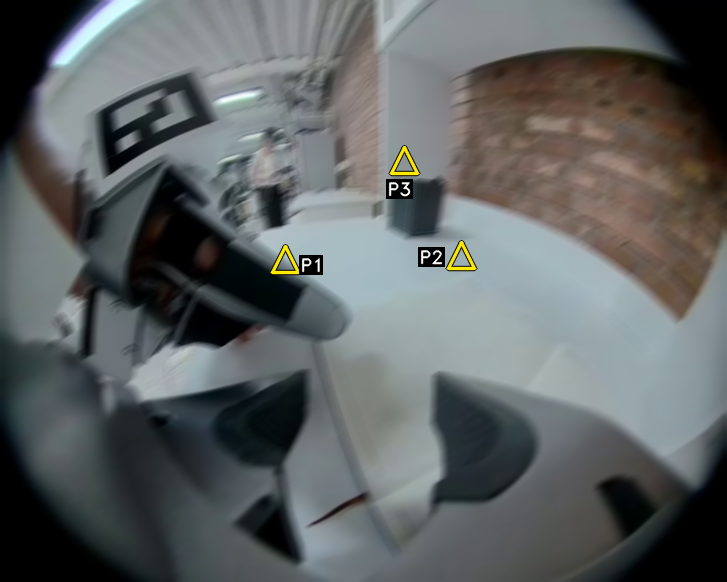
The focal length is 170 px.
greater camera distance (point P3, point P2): point P3
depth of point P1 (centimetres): 28.5
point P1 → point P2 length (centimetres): 32.1
